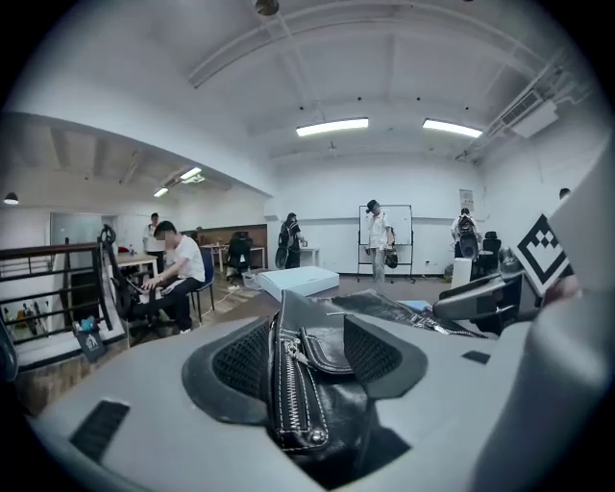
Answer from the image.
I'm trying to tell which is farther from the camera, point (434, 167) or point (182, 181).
point (182, 181)
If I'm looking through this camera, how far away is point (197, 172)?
roughly 3.16 m
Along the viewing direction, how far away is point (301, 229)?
roughly 3.82 m
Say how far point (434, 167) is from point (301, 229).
roughly 3.83 m
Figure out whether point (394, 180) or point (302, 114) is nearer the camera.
point (302, 114)
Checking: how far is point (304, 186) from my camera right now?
roughly 3.66 m
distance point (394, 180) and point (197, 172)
roughly 5.11 m
